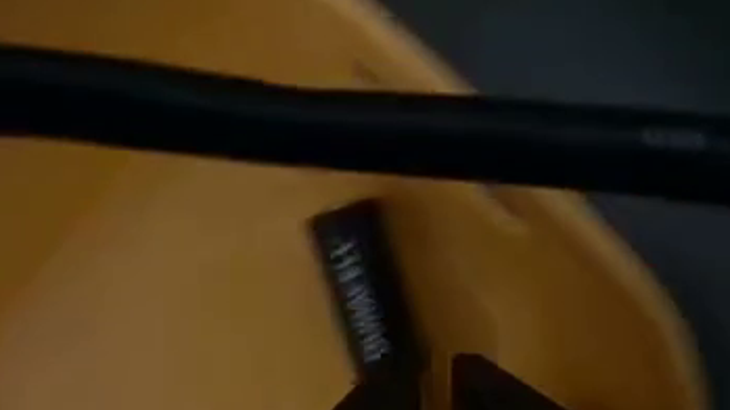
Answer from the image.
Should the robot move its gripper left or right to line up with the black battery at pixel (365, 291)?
left
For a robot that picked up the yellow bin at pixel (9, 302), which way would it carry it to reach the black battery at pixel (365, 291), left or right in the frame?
right
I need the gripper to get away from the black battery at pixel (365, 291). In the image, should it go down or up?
down
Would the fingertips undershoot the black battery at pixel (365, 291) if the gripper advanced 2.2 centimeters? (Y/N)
N
